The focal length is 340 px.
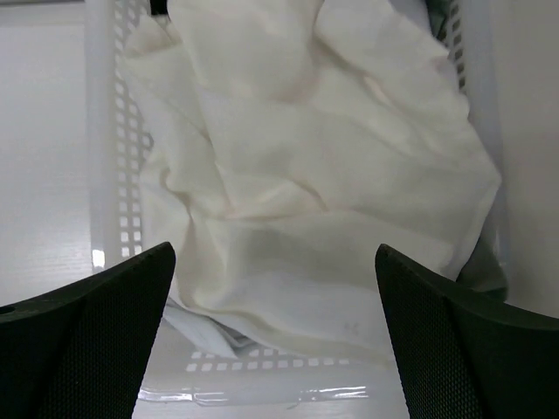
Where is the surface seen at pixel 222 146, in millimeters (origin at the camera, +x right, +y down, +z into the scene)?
(-40, -37, 211)

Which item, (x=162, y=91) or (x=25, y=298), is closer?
(x=162, y=91)

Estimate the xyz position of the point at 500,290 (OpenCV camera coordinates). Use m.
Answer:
(0.123, 0.048, 0.197)

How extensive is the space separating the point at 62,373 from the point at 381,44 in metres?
0.216

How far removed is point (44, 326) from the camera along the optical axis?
7.0 cm

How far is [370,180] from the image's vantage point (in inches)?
8.21

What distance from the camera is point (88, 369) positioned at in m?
0.086

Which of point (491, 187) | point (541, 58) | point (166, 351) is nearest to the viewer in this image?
point (541, 58)

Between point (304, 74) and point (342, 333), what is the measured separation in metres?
0.157

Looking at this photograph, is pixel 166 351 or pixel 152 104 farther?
pixel 166 351

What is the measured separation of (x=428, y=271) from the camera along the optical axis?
0.358ft

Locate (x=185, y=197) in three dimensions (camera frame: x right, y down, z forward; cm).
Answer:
(-6.9, -0.6, 23.2)

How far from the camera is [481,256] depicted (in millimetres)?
213

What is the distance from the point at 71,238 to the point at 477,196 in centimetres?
34.7

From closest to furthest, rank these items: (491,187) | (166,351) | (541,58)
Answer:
1. (541,58)
2. (491,187)
3. (166,351)

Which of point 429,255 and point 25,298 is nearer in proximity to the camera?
point 429,255

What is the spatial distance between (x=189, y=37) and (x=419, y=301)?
0.640ft

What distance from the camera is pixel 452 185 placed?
21.0cm

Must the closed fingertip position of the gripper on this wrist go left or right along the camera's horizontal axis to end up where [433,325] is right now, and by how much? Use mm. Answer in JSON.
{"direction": "right", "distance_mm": 44}

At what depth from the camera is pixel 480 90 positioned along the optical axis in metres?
0.223

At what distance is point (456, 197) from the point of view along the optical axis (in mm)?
211

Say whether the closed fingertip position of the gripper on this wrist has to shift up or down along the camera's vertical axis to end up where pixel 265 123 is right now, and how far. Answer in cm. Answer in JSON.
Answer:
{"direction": "up", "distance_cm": 6.9}

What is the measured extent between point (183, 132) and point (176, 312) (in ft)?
0.374

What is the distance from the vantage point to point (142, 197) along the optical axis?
0.238 meters

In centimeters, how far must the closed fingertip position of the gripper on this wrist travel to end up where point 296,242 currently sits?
5.5

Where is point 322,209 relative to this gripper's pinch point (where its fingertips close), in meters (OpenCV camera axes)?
(0.028, -0.018, 0.063)

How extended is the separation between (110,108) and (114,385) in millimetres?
188
